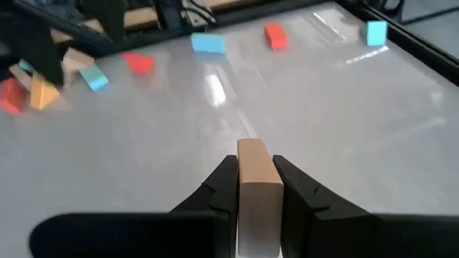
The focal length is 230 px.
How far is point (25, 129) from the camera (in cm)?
36.1
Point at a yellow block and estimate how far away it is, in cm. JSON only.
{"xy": [45, 94], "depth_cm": 38.5}
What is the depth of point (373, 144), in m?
0.29
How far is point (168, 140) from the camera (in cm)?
32.2
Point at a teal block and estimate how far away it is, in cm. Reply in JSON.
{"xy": [206, 42], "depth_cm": 42.6}
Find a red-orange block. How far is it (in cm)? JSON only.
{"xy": [277, 40], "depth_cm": 42.4}
